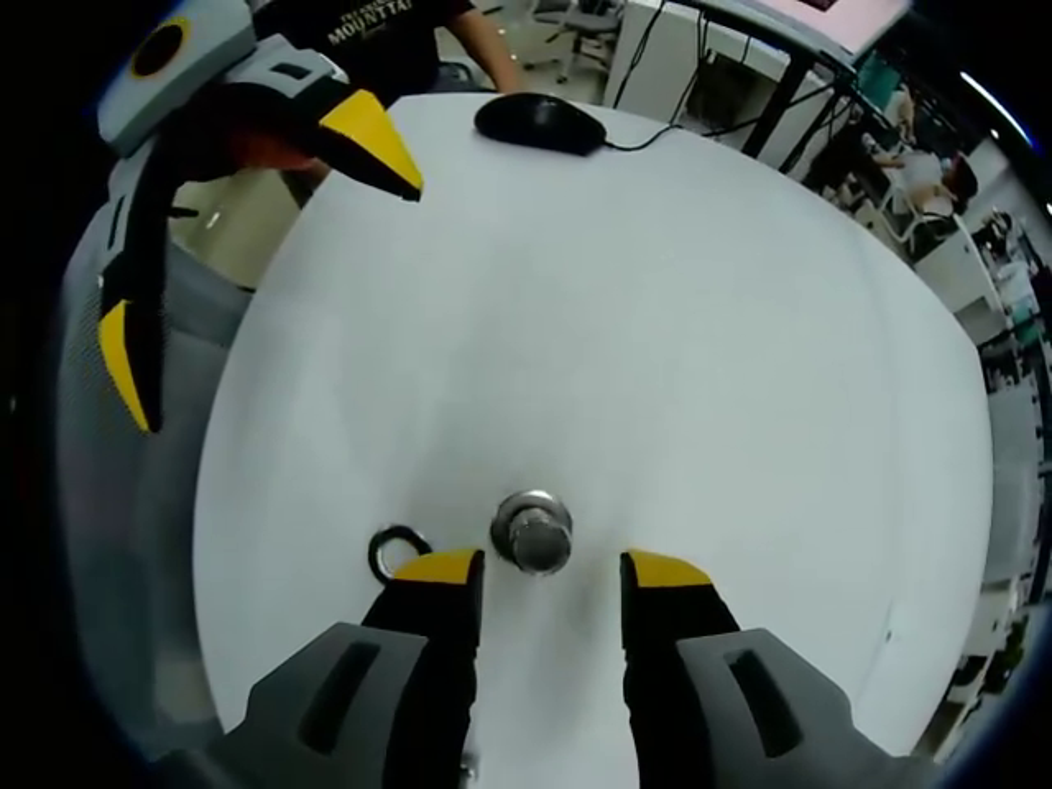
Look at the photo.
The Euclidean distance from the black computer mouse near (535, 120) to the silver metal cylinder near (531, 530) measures 29cm.
